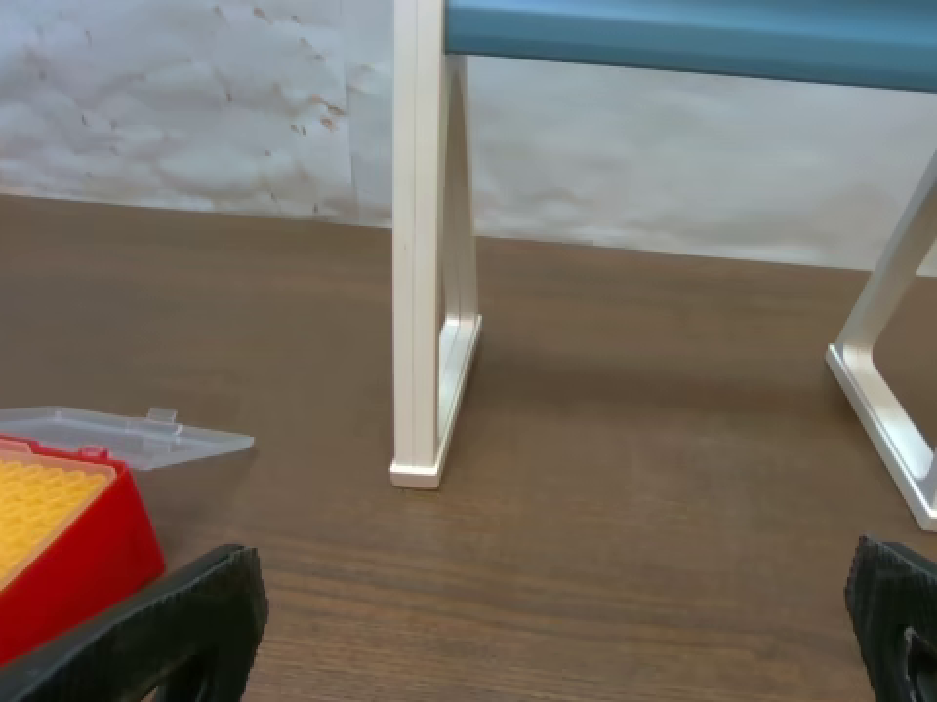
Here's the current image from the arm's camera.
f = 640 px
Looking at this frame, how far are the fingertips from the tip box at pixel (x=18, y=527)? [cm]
Distance is 23.9 centimetres.

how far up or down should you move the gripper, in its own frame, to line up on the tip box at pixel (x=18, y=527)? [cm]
It's 9.1 centimetres down.

